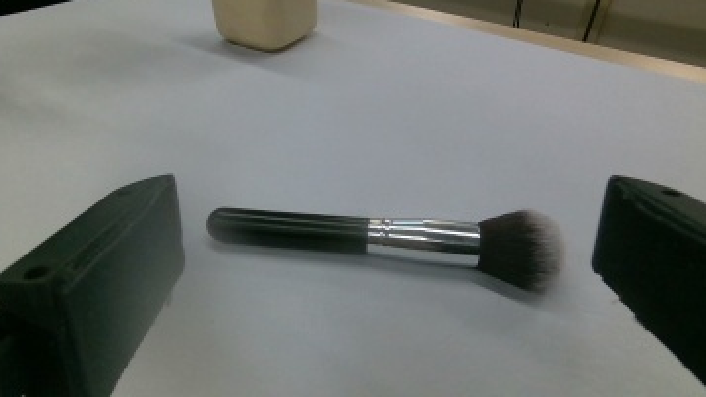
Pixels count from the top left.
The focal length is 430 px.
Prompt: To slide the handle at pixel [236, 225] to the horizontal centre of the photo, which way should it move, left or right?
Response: Right

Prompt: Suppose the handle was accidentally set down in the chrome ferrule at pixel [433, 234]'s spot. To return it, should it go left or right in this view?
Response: Left

